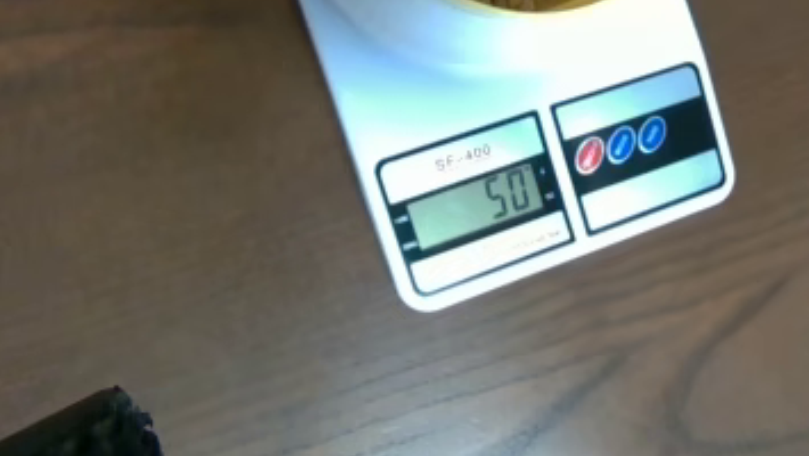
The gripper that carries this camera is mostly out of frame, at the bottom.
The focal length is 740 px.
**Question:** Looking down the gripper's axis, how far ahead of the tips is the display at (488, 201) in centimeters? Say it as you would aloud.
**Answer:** Nineteen centimetres.

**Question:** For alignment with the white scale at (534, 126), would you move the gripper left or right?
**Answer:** Right.

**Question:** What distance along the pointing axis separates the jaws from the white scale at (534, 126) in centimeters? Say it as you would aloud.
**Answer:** Twenty centimetres.

